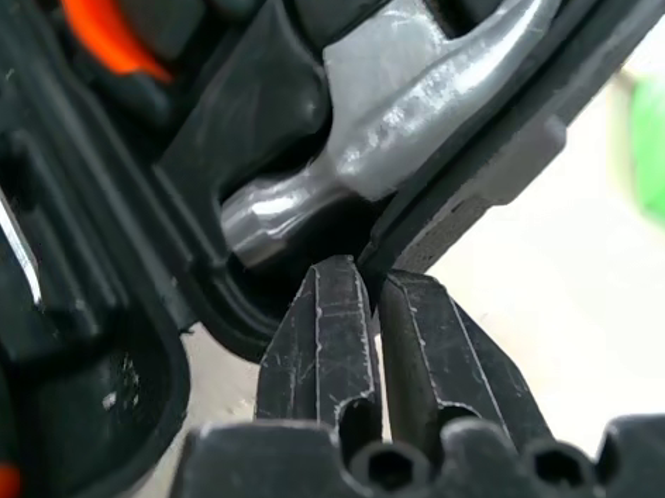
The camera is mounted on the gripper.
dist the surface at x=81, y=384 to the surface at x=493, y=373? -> About 4 inches
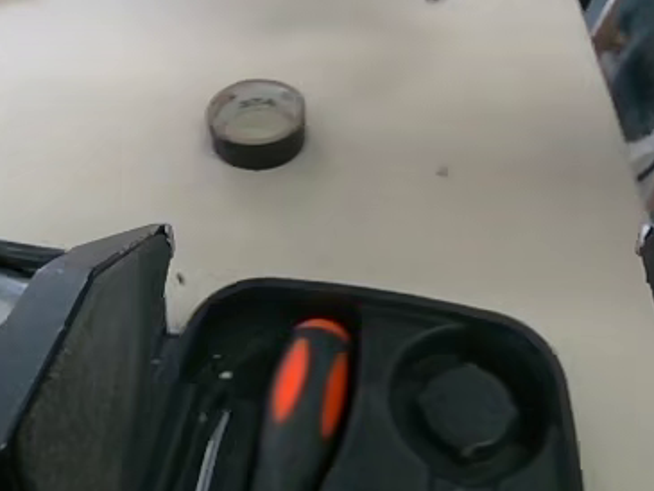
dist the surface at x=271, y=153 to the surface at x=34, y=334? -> About 10 inches
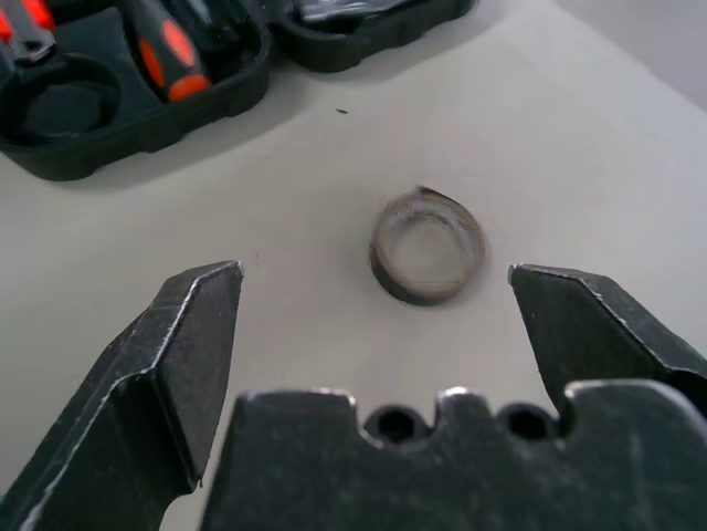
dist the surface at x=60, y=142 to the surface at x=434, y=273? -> About 7 inches
